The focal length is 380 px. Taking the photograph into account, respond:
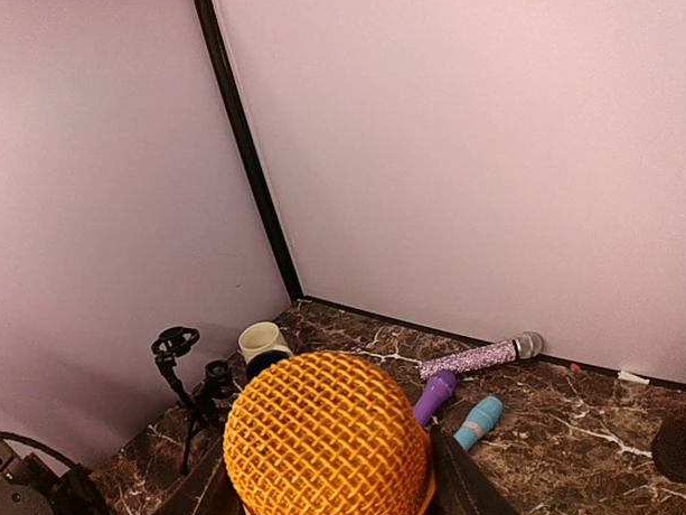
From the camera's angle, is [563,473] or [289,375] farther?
[563,473]

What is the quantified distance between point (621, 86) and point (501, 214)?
0.285 meters

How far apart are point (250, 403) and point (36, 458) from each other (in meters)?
0.337

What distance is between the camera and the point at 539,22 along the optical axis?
404 millimetres

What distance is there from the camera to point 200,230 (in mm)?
829

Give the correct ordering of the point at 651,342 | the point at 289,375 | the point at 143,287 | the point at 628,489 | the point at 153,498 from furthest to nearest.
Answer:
1. the point at 143,287
2. the point at 153,498
3. the point at 651,342
4. the point at 628,489
5. the point at 289,375

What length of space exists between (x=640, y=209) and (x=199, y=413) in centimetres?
81.6

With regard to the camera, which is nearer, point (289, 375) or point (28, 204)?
point (289, 375)

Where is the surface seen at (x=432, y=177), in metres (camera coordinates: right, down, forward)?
(0.155, -0.138, 0.642)

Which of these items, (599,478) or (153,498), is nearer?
(599,478)

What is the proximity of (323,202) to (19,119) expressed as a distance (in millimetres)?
652

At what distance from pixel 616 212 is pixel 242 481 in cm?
59.3

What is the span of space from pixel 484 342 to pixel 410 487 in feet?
2.405

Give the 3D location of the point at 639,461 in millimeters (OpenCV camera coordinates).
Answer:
(444, 302, 397)

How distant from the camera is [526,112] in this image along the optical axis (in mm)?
486

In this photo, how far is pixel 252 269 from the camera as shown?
3.147 feet

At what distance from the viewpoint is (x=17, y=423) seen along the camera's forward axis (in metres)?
0.514

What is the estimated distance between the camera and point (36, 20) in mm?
451

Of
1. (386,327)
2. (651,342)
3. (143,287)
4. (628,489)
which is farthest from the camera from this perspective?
(386,327)

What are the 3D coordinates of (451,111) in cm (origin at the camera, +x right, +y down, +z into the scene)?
(17.2, -23.0, 56.0)

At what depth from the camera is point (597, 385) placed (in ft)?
1.788

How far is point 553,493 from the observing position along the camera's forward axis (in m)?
0.415

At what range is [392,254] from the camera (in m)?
0.790
